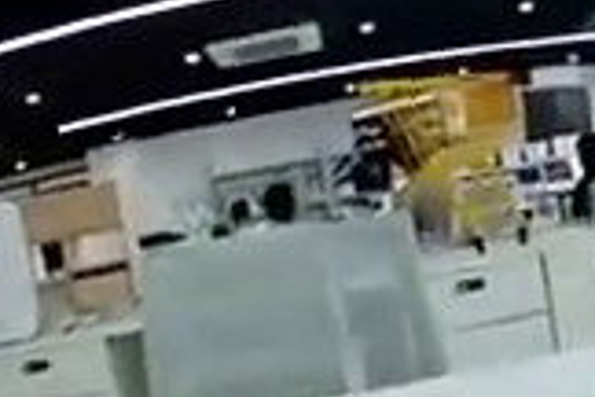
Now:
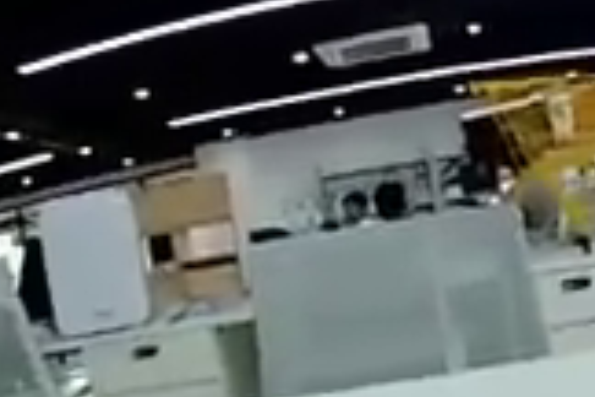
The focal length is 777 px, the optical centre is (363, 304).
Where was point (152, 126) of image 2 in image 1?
[43, 131]
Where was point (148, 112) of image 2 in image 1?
[39, 116]
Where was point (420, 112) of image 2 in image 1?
[311, 111]
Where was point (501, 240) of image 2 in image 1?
[396, 244]
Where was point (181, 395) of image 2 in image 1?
out of view
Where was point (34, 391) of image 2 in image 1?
out of view
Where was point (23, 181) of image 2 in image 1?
out of view
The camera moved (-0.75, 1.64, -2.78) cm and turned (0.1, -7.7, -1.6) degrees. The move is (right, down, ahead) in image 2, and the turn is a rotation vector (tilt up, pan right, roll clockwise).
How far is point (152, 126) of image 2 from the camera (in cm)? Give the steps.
In image 1: (43, 131)
Lens distortion: too large to triangulate
Estimated depth ≈ 485.6 cm
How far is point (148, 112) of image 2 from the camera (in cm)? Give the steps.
In image 1: (39, 116)
Lens distortion: too large to triangulate
Estimated depth ≈ 484.3 cm
